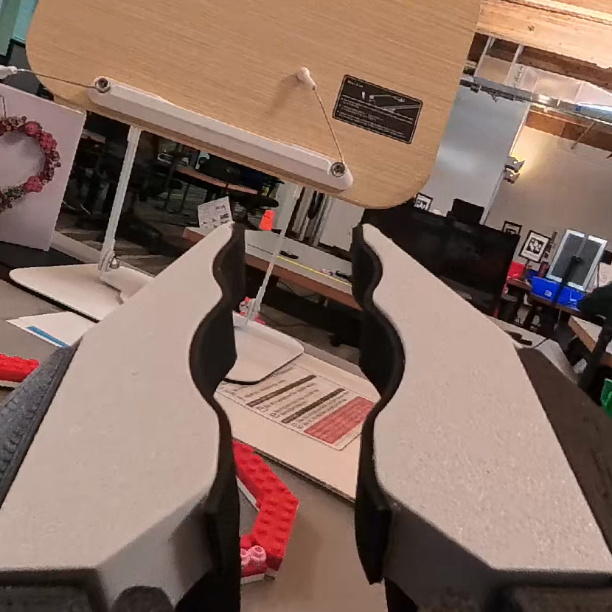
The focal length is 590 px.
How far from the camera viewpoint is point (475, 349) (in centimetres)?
9.5

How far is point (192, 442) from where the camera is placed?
0.08 metres

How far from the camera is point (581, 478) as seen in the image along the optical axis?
0.245 ft

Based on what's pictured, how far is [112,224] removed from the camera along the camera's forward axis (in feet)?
1.70

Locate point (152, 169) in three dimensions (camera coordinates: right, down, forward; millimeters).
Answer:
(-1119, -988, 4259)

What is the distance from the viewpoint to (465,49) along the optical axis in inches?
19.77

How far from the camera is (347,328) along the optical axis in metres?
1.82

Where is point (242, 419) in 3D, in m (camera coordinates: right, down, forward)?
(-0.040, 0.070, 0.371)

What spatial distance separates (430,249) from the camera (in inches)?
125.90

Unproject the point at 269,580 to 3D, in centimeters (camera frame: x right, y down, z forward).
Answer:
(-1.5, 11.0, 24.2)

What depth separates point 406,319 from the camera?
0.334 ft

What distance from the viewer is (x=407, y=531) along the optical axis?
0.07 meters
